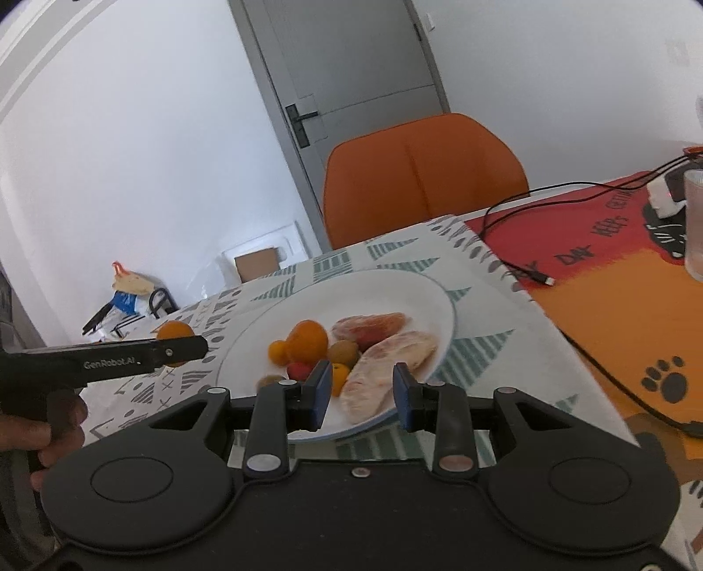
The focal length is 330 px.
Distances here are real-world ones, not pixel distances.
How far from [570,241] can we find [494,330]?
0.633ft

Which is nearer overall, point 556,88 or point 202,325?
point 202,325

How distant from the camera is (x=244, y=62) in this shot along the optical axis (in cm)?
129.2

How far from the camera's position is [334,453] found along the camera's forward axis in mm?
206

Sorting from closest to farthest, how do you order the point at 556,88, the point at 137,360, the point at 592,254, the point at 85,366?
the point at 85,366 < the point at 137,360 < the point at 592,254 < the point at 556,88

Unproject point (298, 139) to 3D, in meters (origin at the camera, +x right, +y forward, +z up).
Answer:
(-0.315, 1.513, 0.763)

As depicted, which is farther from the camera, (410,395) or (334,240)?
(334,240)

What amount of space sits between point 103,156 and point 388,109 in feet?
5.516

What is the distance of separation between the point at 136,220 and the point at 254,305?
1.705m

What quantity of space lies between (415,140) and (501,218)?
39.0 centimetres

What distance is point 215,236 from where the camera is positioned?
1.699m

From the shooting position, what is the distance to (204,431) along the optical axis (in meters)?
0.064

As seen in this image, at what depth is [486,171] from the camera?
2.251 ft

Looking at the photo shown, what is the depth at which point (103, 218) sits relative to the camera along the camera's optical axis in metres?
1.545

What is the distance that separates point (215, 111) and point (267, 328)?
1586 mm

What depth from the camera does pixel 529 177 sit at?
1034mm

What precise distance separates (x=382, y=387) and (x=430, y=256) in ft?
0.743

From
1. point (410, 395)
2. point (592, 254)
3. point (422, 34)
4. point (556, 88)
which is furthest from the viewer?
point (422, 34)

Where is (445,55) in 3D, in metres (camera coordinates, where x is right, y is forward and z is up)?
(0.396, 1.226, 1.115)

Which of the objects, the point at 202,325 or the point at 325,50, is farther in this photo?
the point at 325,50

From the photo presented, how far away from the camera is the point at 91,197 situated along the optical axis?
1469 mm

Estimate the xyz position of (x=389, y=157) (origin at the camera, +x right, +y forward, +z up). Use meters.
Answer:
(0.066, 0.731, 0.315)

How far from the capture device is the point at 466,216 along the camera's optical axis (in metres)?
0.507
